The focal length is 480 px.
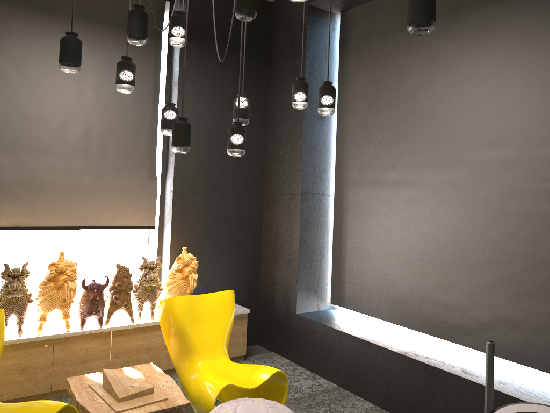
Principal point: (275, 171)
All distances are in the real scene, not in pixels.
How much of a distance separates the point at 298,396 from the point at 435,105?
275 centimetres

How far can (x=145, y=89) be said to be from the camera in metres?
4.88

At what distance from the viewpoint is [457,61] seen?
3.95 metres

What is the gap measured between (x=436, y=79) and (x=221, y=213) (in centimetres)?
255

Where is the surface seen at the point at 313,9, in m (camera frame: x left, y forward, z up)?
(-0.41, 5.02, 1.71)

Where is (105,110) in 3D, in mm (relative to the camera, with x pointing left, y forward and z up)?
(1663, 4648, 601)

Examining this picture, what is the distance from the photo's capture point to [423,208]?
4.15 metres

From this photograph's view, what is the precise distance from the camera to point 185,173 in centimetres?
489

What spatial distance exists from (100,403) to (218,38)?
3614 mm

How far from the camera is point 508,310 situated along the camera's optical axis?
137 inches

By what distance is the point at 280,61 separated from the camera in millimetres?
5318

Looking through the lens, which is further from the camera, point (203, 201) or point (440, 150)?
point (203, 201)

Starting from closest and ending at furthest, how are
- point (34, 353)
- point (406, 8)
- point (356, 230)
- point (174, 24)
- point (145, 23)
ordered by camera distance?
1. point (145, 23)
2. point (174, 24)
3. point (34, 353)
4. point (406, 8)
5. point (356, 230)

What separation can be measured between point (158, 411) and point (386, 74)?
3.44 meters

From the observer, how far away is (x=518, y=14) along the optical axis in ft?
11.6

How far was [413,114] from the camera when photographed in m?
4.30

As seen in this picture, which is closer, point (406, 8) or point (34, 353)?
point (34, 353)

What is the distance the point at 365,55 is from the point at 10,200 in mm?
3603

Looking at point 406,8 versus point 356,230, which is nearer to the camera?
point 406,8

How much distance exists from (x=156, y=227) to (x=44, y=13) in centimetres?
230

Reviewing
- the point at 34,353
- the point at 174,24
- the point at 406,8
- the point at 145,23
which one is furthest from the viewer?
the point at 406,8

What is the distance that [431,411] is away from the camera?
3.47 m

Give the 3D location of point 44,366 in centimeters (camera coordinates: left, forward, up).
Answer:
(182, 375, -153)
